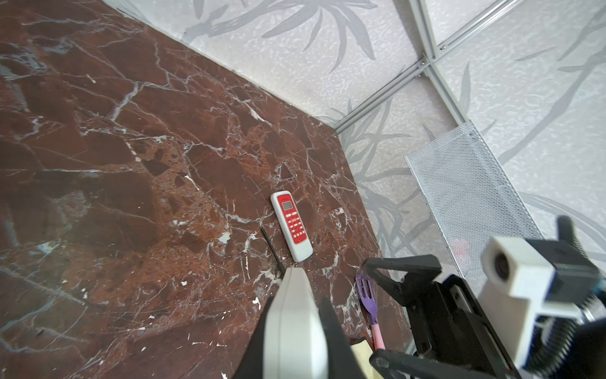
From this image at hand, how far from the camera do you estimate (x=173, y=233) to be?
271 millimetres

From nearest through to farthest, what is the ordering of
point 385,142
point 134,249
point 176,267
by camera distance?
point 134,249 → point 176,267 → point 385,142

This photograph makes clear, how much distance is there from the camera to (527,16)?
57.0 centimetres

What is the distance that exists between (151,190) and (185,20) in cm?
34.9

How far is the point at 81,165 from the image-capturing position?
0.231 meters

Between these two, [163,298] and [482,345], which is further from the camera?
[163,298]

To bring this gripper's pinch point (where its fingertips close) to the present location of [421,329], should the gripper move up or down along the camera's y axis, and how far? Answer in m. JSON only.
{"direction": "down", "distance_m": 0.086}

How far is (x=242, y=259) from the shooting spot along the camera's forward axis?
1.079 feet

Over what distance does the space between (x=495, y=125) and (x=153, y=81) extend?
2.698 ft

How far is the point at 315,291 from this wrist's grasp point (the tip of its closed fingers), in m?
0.351

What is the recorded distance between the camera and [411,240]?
720 millimetres

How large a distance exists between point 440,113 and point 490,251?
65.5 cm

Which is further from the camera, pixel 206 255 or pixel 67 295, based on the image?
pixel 206 255

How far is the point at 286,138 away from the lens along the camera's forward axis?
563 mm

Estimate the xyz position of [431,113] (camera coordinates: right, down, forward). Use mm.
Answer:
(429, -231, 702)

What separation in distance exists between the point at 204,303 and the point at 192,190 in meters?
0.145

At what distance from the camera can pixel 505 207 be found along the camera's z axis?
1.737 feet

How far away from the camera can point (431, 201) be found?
0.617 metres

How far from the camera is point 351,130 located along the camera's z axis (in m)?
0.884

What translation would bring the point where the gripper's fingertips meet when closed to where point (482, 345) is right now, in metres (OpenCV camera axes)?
(0.138, 0.061, 0.068)

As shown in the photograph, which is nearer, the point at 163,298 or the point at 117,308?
the point at 117,308

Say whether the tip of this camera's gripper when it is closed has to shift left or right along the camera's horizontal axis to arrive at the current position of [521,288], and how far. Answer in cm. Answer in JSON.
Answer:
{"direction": "right", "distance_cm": 14.8}

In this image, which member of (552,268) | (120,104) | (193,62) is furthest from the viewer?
(193,62)

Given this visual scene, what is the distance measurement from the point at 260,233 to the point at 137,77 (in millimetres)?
294

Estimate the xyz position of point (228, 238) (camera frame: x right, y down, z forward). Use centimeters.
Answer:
(-11.3, 7.2, 32.5)

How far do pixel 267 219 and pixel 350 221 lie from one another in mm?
326

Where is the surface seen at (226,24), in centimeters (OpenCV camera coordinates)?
(-16.0, -32.6, 45.1)
